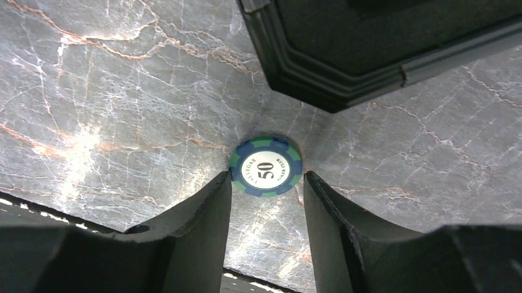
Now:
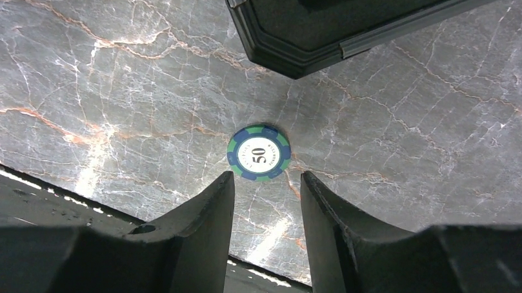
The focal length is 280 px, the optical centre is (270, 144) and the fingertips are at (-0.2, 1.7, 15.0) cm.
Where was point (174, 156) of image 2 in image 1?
[166, 170]
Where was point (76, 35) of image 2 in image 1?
[36, 27]
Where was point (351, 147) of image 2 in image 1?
[372, 161]
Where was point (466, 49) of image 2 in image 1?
out of view
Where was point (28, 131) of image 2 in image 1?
out of view
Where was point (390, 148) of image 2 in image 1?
[416, 162]
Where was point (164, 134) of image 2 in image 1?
[154, 146]
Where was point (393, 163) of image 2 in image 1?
[417, 178]
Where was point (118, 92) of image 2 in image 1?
[95, 98]
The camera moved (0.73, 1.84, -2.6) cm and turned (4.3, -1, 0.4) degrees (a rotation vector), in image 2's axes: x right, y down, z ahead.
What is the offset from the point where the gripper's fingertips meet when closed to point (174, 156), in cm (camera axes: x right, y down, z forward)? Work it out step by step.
In image 1: (166, 170)
Lens distortion: small
Corrected for the turn = (166, 170) rotated by (-4.3, 1, -0.4) degrees = (171, 192)
Shift in y = 192 − 156 = 36 px
Pixels from centre = 192 − 144 = 48 px
Depth = (focal length × move down − pixels from centre × move ahead) ÷ shift = (280 × 1.84 − 48 × (-2.6)) ÷ 36 = (515.2 − (-124.8)) ÷ 36 = 640 ÷ 36 = 17.8 cm
Right of the camera = (x − centre x) × depth ÷ focal length = (174 − 270) × 17.8 ÷ 280 = -6.1 cm
Down from the camera = (y − centre y) × depth ÷ focal length = (156 − 144) × 17.8 ÷ 280 = 0.8 cm
From the fingertips = (right, down, depth) − fingertips = (-6.1, 0.8, 17.8) − (-0.2, 1.7, 15.0) = (-5.9, -0.9, 2.8) cm
Is that point where the fingertips would close? no
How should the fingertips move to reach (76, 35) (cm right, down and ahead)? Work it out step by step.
In image 1: (36, 27)
Lens distortion: small
Corrected for the turn = (36, 27) rotated by (-4.3, 1, -0.4) degrees = (50, 54)
Shift in x = 50 − 76 = -26 px
Pixels from centre = 50 − 270 = -220 px
Depth = (focal length × move right − pixels from centre × move ahead) ÷ shift = (280 × 0.73 − (-220) × (-2.6)) ÷ (-26) = (204.4 − 572) ÷ (-26) = -367.6 ÷ (-26) = 14.1 cm
Right of the camera ≈ -9.9 cm
Down from the camera ≈ -5.6 cm
From the fingertips = (right, down, depth) − fingertips = (-9.9, -5.6, 14.1) − (-0.2, 1.7, 15.0) = (-9.7, -7.3, -0.9) cm
Is that point where the fingertips would close? no
